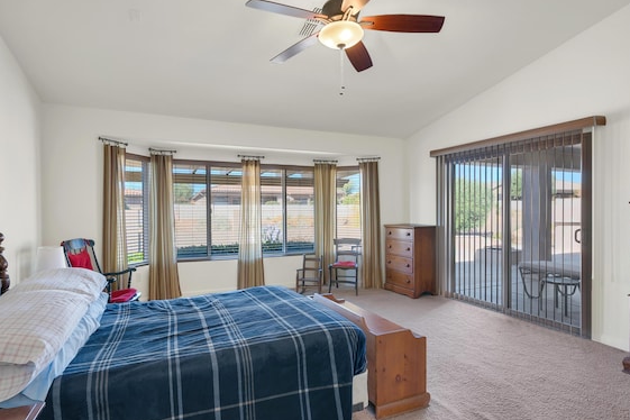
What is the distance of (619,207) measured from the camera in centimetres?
315

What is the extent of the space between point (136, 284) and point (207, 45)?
313cm

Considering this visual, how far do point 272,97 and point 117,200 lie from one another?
90.0 inches

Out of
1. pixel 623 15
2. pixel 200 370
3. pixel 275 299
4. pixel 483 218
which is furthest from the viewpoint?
pixel 483 218

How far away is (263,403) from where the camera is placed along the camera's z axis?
1.61 meters

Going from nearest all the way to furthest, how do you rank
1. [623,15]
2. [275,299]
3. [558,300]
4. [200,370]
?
1. [200,370]
2. [275,299]
3. [623,15]
4. [558,300]

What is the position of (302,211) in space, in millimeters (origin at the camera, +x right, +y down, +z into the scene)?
(-219, 33, 5633)

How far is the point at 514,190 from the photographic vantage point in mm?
4042

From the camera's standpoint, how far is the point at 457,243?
479 cm

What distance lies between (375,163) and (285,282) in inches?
97.7

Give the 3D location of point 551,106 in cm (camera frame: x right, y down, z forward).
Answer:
(254, -111, 363)

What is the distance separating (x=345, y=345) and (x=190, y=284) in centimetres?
355

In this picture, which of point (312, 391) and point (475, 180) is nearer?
point (312, 391)

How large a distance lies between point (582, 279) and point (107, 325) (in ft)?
13.7

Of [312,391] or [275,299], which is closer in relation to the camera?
[312,391]

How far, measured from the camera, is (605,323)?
3.23m

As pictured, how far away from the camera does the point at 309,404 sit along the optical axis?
1.72m

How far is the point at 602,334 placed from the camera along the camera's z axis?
10.6 ft

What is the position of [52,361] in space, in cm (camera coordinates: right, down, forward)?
(-105, 61, 128)

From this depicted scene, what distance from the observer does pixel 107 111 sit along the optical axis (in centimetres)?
386

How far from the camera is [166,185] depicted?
4.50m

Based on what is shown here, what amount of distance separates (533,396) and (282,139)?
4.04 m

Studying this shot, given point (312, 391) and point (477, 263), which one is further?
point (477, 263)
